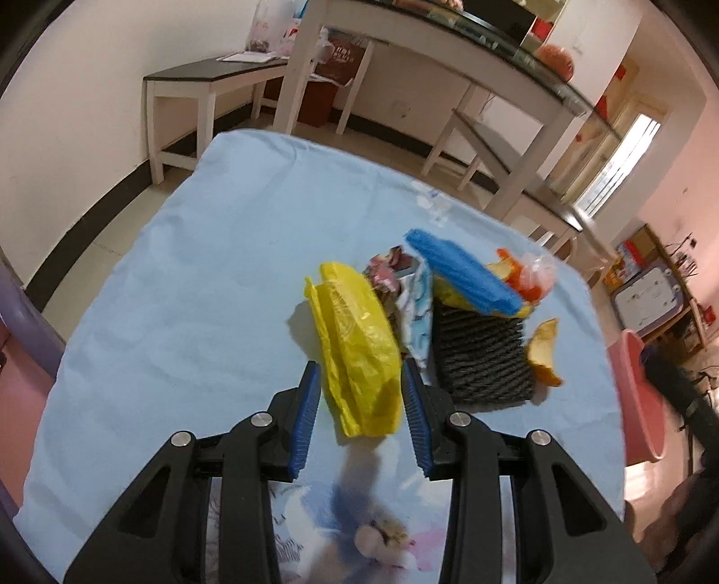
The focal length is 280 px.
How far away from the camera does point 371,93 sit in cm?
138.8

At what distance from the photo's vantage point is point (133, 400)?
9.8cm

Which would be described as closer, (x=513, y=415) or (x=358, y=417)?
(x=358, y=417)

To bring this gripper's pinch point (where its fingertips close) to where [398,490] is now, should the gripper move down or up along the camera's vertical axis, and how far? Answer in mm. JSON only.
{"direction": "down", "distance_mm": 70}

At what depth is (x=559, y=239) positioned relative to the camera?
75.3 centimetres

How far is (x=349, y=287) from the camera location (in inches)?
5.86

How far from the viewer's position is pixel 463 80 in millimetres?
1202

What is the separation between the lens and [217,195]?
0.19 metres

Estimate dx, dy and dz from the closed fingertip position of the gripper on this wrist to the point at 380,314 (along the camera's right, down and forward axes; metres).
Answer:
(0.011, -0.025, 0.016)

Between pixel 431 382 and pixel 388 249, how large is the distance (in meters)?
0.11

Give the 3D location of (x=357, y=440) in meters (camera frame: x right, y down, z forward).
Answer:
(-0.002, 0.077, 0.132)

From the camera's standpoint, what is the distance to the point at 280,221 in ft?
0.66

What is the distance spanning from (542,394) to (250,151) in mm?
352

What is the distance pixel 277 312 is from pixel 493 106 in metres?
1.84

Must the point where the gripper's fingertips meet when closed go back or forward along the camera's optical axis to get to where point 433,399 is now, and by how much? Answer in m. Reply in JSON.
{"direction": "back", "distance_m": 0.040}

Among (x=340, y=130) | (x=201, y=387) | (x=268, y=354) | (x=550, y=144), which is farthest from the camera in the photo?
(x=340, y=130)

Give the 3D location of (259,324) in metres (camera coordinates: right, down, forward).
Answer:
(-0.058, 0.017, 0.152)

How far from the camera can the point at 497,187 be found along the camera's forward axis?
1.71 meters

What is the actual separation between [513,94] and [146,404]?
0.73 meters

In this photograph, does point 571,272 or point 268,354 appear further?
point 571,272

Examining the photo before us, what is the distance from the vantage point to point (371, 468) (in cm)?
12.5

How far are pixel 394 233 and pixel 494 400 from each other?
0.16 meters

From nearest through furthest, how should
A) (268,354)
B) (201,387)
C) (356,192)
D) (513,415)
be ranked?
(201,387) → (268,354) → (513,415) → (356,192)

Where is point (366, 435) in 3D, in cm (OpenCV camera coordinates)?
(0.3, 7.5, 13.5)

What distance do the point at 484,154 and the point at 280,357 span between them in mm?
1036

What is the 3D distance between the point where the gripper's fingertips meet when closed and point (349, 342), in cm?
1.4

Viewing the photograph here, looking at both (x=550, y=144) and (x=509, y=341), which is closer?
(x=509, y=341)
